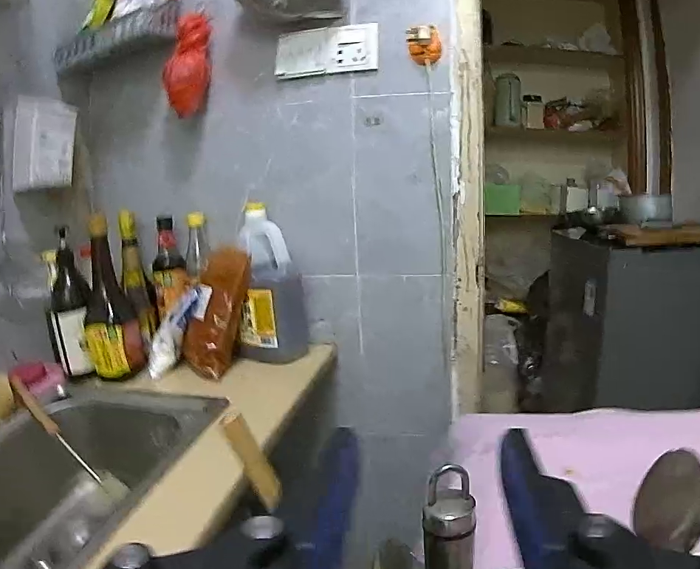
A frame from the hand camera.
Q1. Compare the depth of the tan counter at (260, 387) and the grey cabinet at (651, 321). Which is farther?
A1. grey cabinet

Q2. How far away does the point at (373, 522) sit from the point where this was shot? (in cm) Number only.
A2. 85.5

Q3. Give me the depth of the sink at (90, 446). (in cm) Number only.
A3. 60.3

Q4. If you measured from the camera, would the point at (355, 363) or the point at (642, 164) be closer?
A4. point at (355, 363)

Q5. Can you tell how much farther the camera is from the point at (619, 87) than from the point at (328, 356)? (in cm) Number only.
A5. 94.2

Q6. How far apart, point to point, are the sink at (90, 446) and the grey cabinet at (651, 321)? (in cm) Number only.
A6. 126.3

